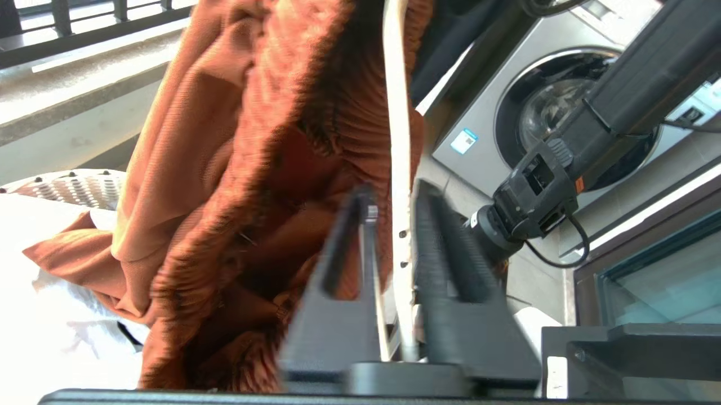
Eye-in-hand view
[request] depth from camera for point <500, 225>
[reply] About 48 cm.
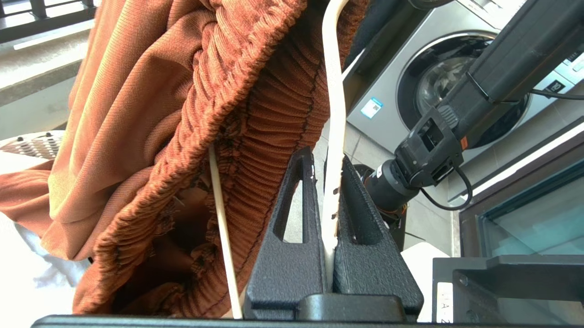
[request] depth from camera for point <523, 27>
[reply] About 29 cm.
